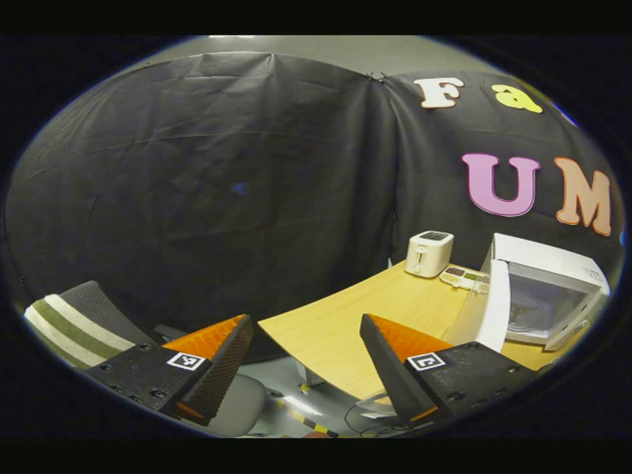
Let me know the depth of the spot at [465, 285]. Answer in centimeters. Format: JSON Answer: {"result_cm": 53.9}
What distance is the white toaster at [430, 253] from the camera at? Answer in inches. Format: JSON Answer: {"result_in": 23.6}
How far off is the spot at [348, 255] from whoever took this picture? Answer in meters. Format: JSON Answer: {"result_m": 0.828}
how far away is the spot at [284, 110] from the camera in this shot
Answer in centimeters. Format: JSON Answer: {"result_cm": 55.8}
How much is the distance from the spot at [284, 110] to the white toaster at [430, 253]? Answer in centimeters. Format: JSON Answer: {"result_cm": 69.5}
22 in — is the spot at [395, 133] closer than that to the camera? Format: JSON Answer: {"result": false}
